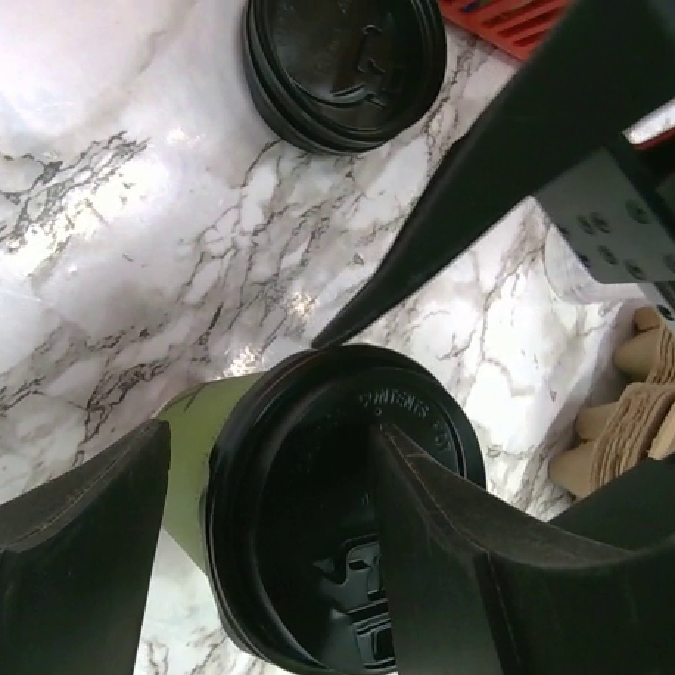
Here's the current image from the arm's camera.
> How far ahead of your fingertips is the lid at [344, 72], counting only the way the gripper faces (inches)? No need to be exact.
7 inches.
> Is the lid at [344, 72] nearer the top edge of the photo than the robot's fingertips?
Yes.
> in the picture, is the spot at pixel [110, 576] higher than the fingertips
No.
